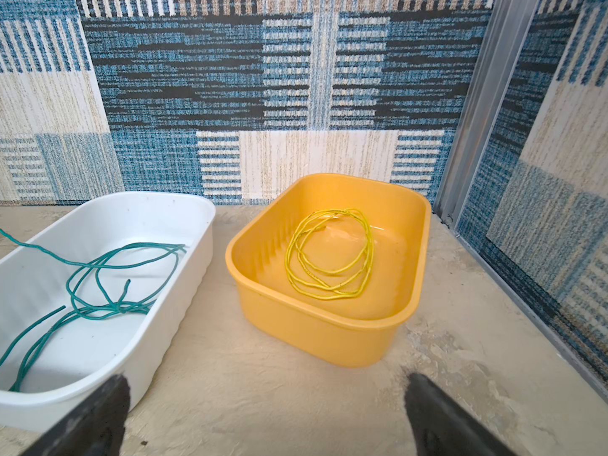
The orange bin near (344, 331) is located 0.122m from the end effector's fingertips.
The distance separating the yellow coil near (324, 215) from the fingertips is 0.327m.
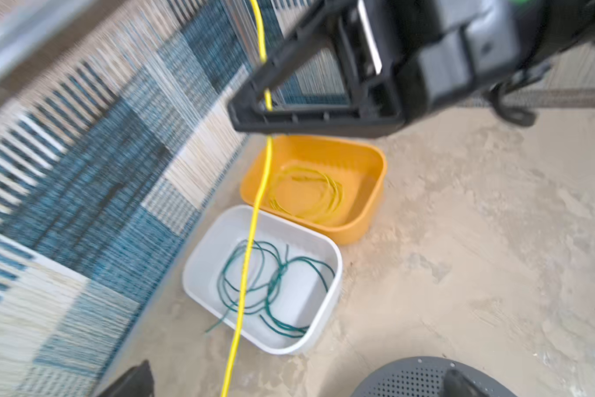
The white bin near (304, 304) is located 0.361m from the end effector's fingertips.
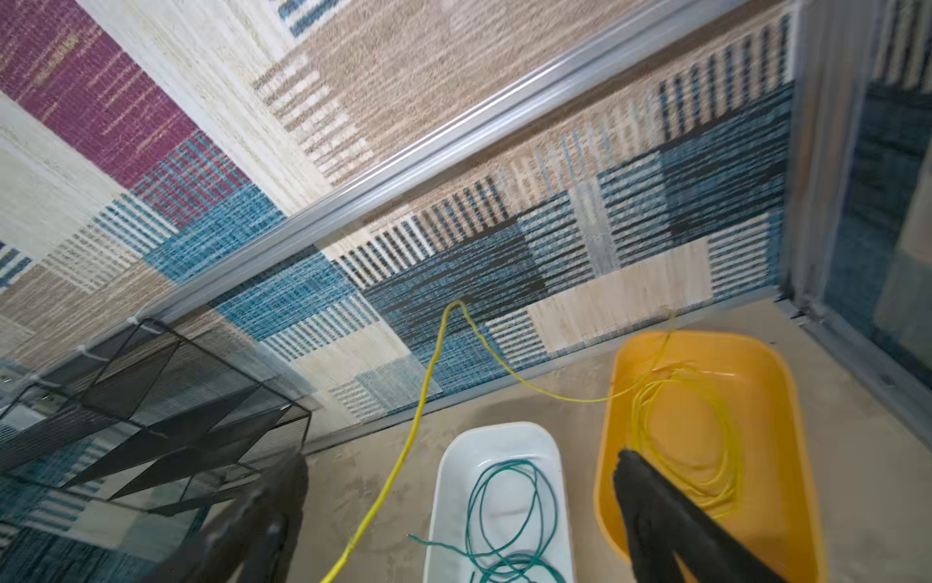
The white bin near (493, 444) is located 0.398m from the end effector's fingertips.
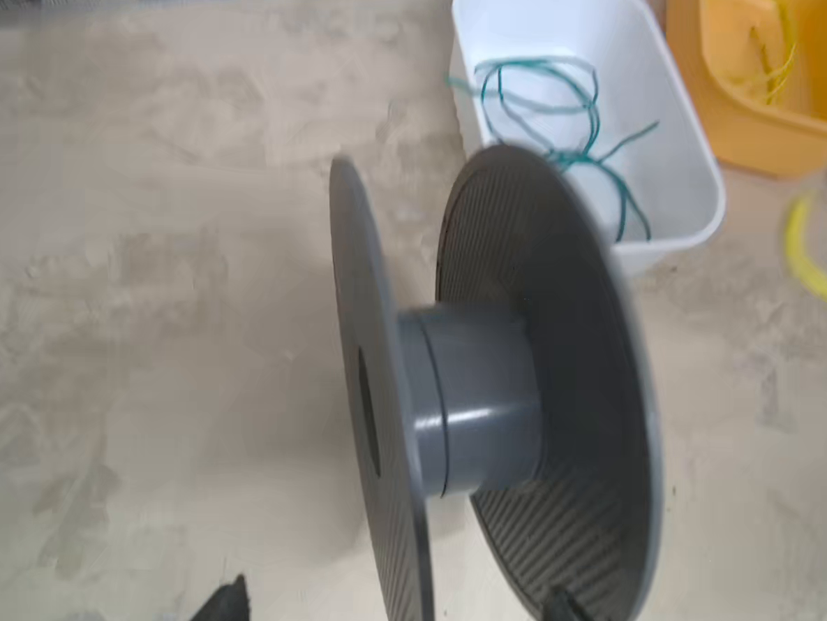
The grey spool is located 0.082m from the end effector's fingertips.
